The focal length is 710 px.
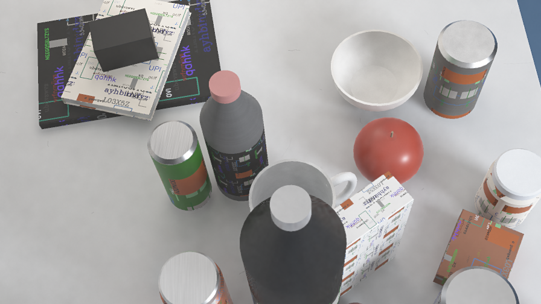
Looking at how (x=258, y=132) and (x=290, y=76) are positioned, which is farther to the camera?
(x=290, y=76)

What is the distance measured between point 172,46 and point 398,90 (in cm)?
29.7

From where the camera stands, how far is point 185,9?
956 mm

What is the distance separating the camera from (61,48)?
3.138ft

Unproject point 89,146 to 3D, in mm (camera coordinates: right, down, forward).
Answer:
(-229, -7, 899)

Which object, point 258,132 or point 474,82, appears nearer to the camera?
point 258,132

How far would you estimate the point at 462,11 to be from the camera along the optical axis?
3.169 ft

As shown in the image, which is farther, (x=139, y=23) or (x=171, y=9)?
(x=171, y=9)

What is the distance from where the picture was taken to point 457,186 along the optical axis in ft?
2.785

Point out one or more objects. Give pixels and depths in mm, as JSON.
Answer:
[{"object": "box", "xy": [479, 247], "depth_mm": 784}, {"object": "can", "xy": [459, 68], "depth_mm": 789}, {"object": "jar", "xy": [510, 187], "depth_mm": 741}]

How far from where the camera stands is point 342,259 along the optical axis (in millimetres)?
571

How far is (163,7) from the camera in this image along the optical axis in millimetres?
960

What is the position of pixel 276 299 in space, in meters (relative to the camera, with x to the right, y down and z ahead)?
(0.005, 0.122, 0.587)

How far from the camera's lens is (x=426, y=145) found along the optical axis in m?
0.876

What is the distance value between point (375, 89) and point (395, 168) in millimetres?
151

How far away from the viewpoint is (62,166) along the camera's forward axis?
88.7 cm

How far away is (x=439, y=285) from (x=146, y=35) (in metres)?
0.460

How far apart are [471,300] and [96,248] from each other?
16.84 inches
